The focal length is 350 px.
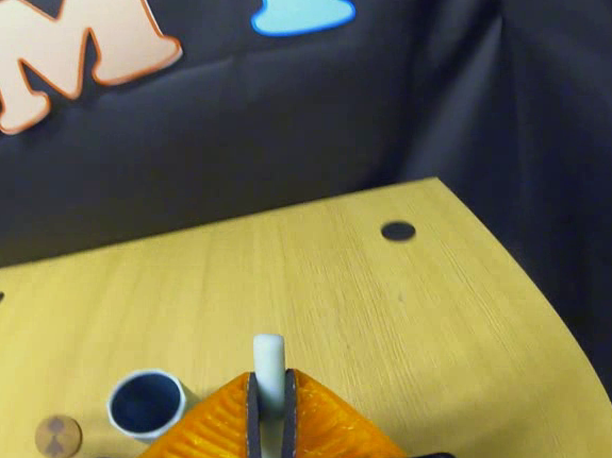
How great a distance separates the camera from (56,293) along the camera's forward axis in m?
0.50

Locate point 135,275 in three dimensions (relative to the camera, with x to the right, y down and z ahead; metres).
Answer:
(-0.288, 0.091, 0.522)

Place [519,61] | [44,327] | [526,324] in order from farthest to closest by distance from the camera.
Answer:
1. [519,61]
2. [44,327]
3. [526,324]

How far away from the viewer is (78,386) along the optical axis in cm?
32.9

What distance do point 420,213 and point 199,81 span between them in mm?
440

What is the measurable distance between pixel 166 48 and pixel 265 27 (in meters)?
0.16

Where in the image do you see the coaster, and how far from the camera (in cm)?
[59, 437], 25.2 cm

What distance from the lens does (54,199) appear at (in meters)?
0.53

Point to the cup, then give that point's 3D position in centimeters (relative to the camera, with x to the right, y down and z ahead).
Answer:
[147,405], at (-14.9, 19.6, 26.3)

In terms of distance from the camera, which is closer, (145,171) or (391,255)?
(391,255)

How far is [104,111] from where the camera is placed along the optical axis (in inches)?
18.45

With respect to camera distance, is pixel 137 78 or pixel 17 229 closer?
pixel 137 78

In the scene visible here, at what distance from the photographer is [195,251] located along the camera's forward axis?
56.0 cm

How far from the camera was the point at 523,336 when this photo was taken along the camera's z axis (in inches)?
12.35

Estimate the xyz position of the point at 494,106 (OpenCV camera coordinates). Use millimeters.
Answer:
(394, -282, 582)

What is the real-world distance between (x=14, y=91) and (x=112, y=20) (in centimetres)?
23.0

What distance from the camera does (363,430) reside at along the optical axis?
9.0 centimetres

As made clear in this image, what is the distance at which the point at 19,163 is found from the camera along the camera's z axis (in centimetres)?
46.0

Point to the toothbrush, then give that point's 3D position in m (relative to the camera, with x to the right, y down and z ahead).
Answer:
[268,361], at (-0.014, 0.062, 0.129)

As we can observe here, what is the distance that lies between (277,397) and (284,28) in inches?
22.14
